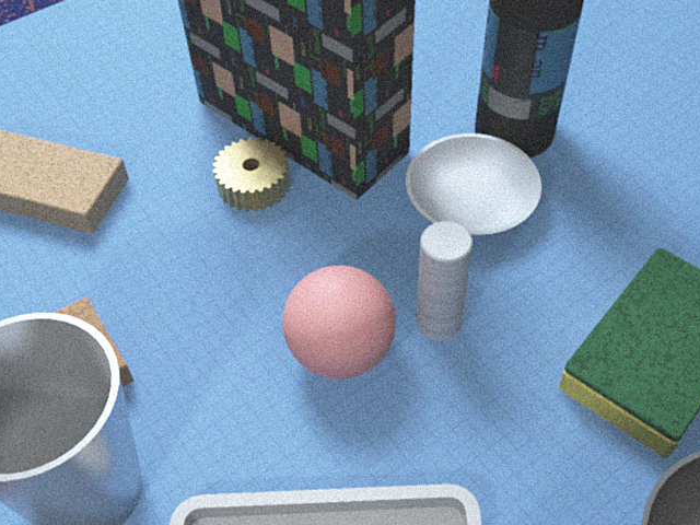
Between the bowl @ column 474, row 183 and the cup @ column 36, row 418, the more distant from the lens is the bowl.
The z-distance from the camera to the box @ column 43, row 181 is 61.7 cm.
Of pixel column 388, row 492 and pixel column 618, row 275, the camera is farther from pixel column 618, row 275.
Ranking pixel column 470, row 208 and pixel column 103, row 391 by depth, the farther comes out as pixel column 470, row 208.
